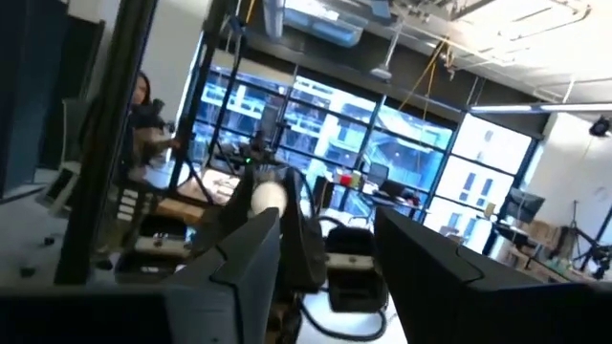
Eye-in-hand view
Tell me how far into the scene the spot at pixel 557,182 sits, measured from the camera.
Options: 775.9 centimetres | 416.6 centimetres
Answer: 416.6 centimetres
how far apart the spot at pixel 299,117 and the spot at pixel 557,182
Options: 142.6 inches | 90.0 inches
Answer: 142.6 inches
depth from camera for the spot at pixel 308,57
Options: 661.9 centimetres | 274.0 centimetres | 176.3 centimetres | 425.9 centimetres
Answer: 425.9 centimetres
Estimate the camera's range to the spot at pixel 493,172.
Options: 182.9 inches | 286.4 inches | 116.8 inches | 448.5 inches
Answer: 182.9 inches
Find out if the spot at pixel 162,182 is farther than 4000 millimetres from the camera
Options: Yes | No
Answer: No
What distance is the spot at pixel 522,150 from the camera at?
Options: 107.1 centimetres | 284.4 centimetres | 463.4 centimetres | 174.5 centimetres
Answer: 463.4 centimetres
